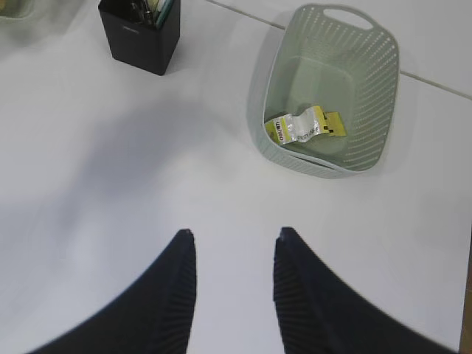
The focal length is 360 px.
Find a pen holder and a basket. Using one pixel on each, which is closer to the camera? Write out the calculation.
Pen holder: pixel (141, 46), depth ≈ 44.7 cm
Basket: pixel (336, 66), depth ≈ 54.3 cm
Depths: 44.7 < 54.3
Closer: pen holder
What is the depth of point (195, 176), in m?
0.475
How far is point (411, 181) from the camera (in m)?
0.516
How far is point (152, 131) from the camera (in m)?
0.483
